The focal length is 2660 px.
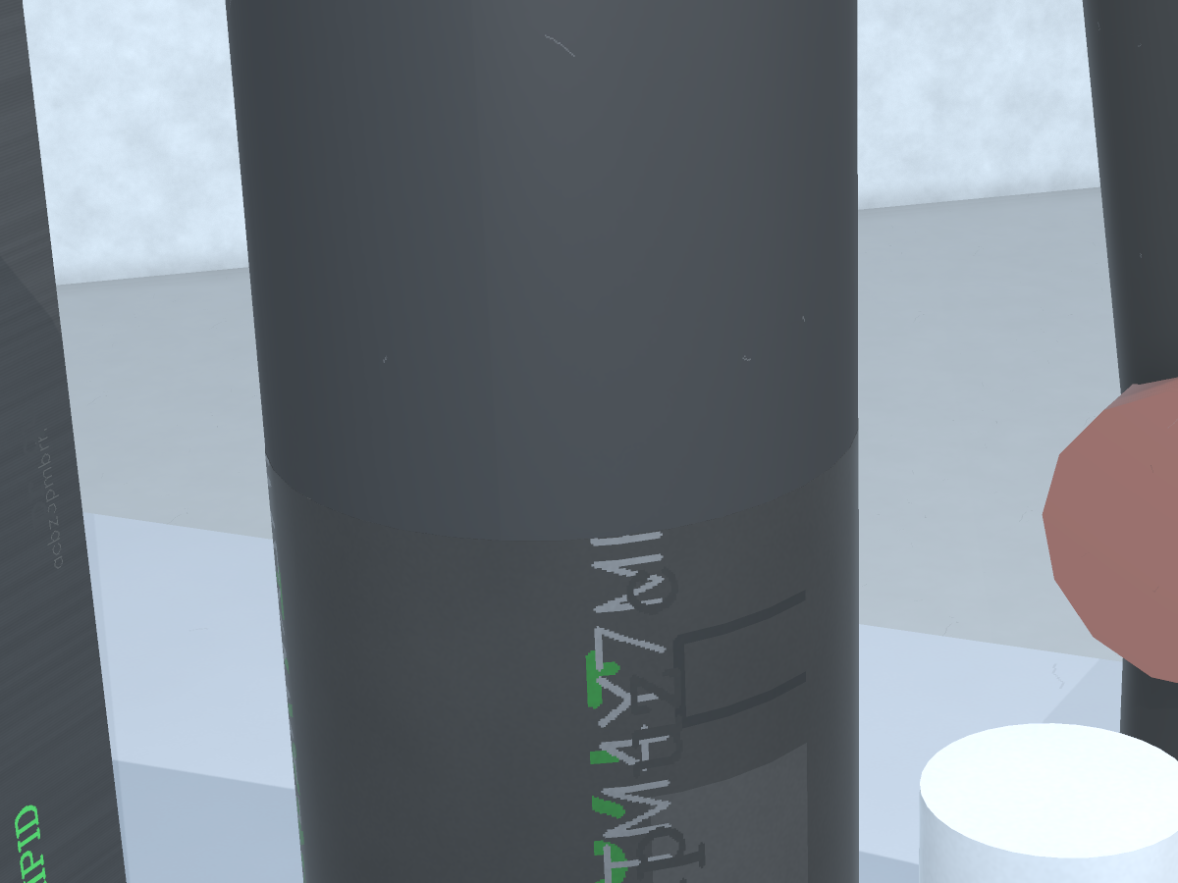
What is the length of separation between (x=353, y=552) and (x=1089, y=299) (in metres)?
3.142

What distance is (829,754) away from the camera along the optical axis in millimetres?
391

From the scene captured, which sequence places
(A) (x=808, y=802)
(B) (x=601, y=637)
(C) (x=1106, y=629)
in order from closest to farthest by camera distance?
(B) (x=601, y=637)
(A) (x=808, y=802)
(C) (x=1106, y=629)

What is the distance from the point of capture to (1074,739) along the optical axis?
0.988 ft

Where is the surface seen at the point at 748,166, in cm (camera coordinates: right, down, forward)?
(2.1, -3.6, 34.6)

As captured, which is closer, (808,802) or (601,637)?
(601,637)

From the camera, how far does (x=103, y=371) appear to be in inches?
130.70

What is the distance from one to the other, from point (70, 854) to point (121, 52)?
3170 millimetres

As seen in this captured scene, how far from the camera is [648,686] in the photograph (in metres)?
0.365

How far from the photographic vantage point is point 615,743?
0.367m

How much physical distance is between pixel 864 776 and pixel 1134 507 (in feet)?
0.533

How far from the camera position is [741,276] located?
35.1cm

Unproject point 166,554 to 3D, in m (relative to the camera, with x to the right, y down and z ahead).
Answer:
(-0.118, 0.032, 0.741)

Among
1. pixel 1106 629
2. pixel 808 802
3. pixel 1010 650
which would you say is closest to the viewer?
pixel 808 802

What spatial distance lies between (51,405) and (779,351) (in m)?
0.159

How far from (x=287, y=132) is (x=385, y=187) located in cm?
1.8

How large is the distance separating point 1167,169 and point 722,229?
13.1 cm

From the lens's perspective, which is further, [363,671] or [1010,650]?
[1010,650]

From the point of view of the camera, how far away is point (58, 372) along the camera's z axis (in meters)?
0.464

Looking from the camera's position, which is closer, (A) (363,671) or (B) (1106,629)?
(A) (363,671)

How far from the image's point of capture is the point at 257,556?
73.7 cm

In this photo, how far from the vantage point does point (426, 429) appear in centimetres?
35.3

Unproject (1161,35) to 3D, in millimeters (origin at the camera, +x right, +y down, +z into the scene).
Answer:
(95, -67, 441)
